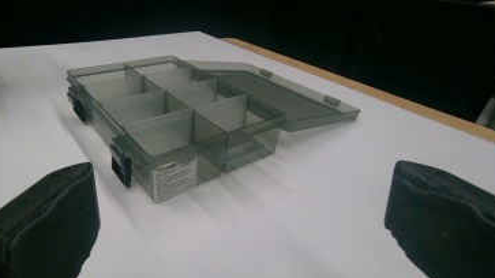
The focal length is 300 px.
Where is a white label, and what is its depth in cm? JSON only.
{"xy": [173, 177], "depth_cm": 20.8}
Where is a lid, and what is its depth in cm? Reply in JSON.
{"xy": [312, 109], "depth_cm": 35.6}
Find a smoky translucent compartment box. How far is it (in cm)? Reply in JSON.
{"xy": [188, 117], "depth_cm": 25.2}
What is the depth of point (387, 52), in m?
1.394
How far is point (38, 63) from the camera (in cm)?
44.1
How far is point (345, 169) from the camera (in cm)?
26.7
